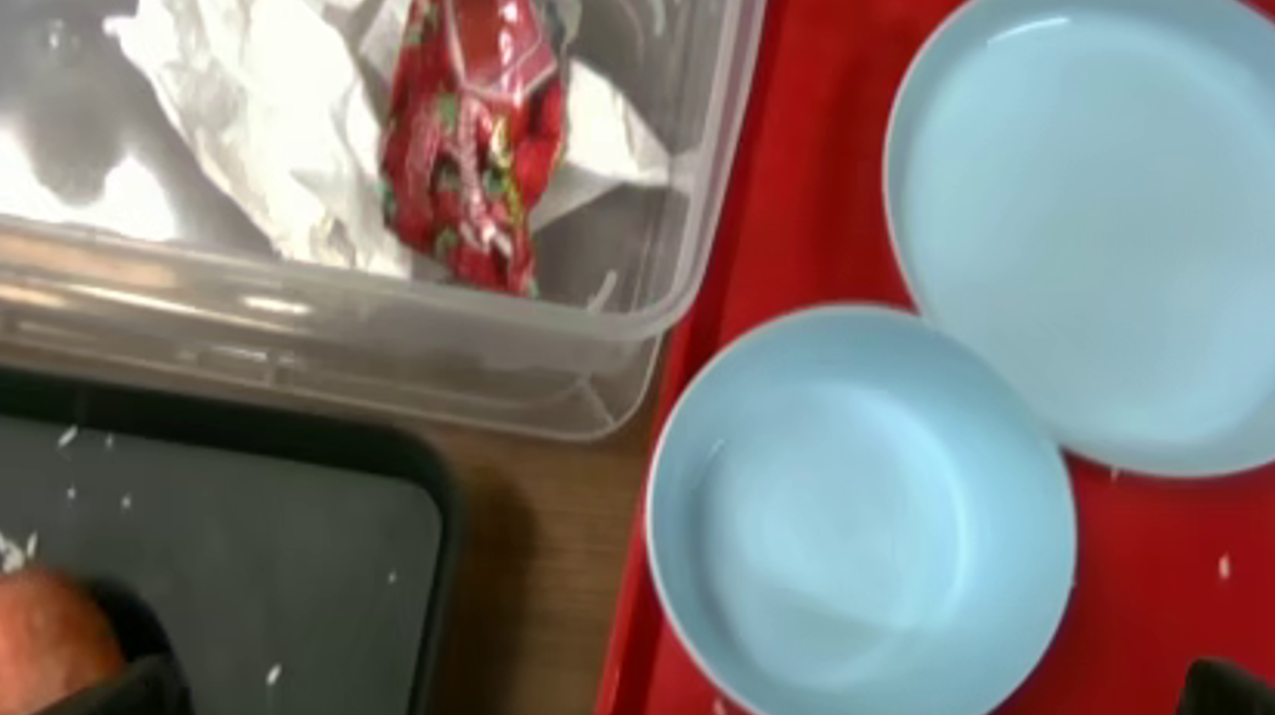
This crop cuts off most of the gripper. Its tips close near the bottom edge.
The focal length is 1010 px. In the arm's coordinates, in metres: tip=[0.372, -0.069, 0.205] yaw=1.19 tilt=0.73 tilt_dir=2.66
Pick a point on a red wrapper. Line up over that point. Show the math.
Red wrapper: pixel (475, 91)
Going straight down, the gripper lands at: (616, 659)
Error right in the picture ≈ -0.050 m
Error up in the picture ≈ 0.167 m
Picture right, in the arm's axes = (cos(yaw), sin(yaw)) = (cos(1.19), sin(1.19)) = (0.372, 0.928)
Picture up, in the arm's axes = (-sin(yaw), cos(yaw)) = (-0.928, 0.372)
Move = error right * picture right + error up * picture up = -0.050 * (0.372, 0.928) + 0.167 * (-0.928, 0.372) = (-0.174, 0.016) m
Target = tip + move = (0.372, -0.069) + (-0.174, 0.016) = (0.198, -0.053) m
Distance to move = sqrt((-0.174)^2 + 0.016^2) = 0.175 m
Already lined up (within 0.02 m)? 0.175 >= 0.02, so no
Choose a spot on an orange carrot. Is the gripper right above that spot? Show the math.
Orange carrot: pixel (26, 648)
Going straight down, the gripper lands at: (616, 659)
Error right in the picture ≈ -0.150 m
Error up in the picture ≈ 0.000 m
Picture right, in the arm's axes = (cos(yaw), sin(yaw)) = (cos(1.19), sin(1.19)) = (0.372, 0.928)
Picture up, in the arm's axes = (-sin(yaw), cos(yaw)) = (-0.928, 0.372)
Move = error right * picture right + error up * picture up = -0.150 * (0.372, 0.928) + 0.000 * (-0.928, 0.372) = (-0.056, -0.139) m
Target = tip + move = (0.372, -0.069) + (-0.056, -0.139) = (0.316, -0.208) m
Distance to move = sqrt((-0.056)^2 + (-0.139)^2) = 0.150 m
Lined up (within 0.02 m)? 0.150 >= 0.02, so no
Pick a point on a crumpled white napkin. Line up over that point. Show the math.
Crumpled white napkin: pixel (246, 10)
Going straight down, the gripper lands at: (616, 659)
Error right in the picture ≈ -0.116 m
Error up in the picture ≈ 0.182 m
Picture right, in the arm's axes = (cos(yaw), sin(yaw)) = (cos(1.19), sin(1.19)) = (0.372, 0.928)
Picture up, in the arm's axes = (-sin(yaw), cos(yaw)) = (-0.928, 0.372)
Move = error right * picture right + error up * picture up = -0.116 * (0.372, 0.928) + 0.182 * (-0.928, 0.372) = (-0.212, -0.040) m
Target = tip + move = (0.372, -0.069) + (-0.212, -0.040) = (0.160, -0.109) m
Distance to move = sqrt((-0.212)^2 + (-0.040)^2) = 0.216 m
Already lined up (within 0.02 m)? 0.216 >= 0.02, so no
